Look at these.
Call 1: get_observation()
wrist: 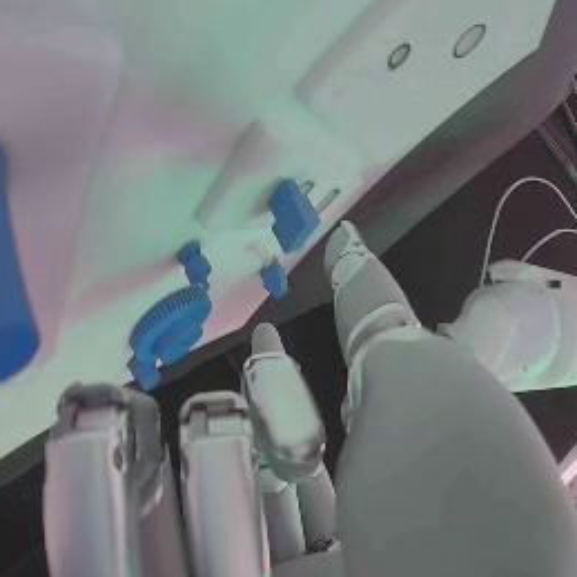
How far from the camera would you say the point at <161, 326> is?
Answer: 18.8 cm, roughly.
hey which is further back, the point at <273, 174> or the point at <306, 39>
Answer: The point at <273, 174> lies farther out.
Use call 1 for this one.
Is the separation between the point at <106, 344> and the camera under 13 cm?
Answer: No
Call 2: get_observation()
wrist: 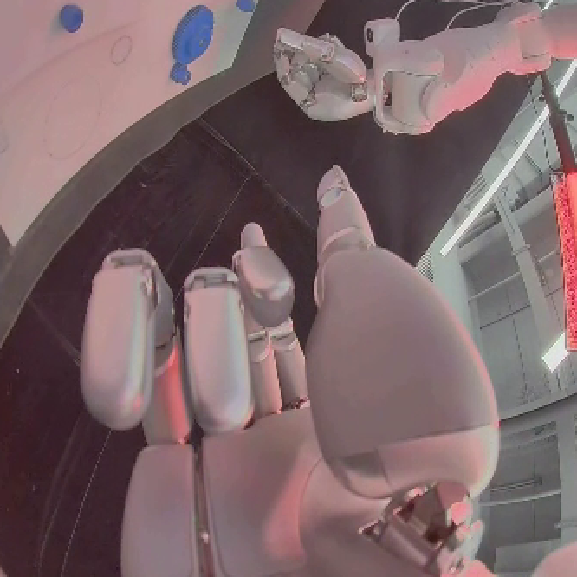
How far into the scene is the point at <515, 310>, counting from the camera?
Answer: Looks like 194.5 cm.
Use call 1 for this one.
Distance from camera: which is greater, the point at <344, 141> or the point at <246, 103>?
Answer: The point at <344, 141>, I'd say.
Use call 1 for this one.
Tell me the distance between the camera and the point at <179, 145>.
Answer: Its depth is about 10.7 cm.
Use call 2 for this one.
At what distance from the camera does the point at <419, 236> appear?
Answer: It's 120.5 cm away.
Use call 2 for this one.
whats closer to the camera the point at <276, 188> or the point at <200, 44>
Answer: The nearer one is the point at <200, 44>.
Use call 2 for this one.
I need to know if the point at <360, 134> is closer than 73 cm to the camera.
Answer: No
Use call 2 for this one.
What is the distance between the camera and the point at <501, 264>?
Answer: The point at <501, 264> sits about 210.7 cm away.
